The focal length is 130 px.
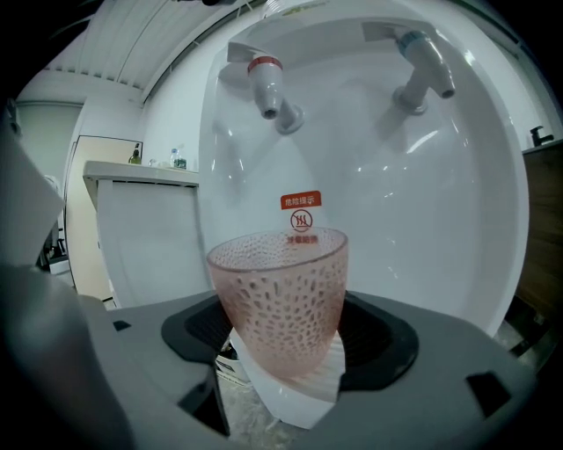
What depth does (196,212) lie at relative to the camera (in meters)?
0.573

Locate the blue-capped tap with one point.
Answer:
(422, 57)

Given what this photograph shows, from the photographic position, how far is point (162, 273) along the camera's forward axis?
419 millimetres

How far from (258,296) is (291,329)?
0.080 ft

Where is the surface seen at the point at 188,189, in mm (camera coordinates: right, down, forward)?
(-430, -160, 529)

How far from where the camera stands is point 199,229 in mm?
588

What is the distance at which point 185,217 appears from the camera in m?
0.523

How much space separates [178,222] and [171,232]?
0.163ft

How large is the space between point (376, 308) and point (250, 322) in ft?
0.202

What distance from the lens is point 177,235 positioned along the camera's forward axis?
19.23 inches

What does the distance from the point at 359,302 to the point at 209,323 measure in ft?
0.264

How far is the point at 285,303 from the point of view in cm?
5.0

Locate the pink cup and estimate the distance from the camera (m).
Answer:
(281,294), 0.049 m

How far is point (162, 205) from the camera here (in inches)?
16.81

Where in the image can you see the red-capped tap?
(266, 83)

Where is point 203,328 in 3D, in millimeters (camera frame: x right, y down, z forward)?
(-40, 53, 51)

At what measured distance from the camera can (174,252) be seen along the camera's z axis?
1.558 feet
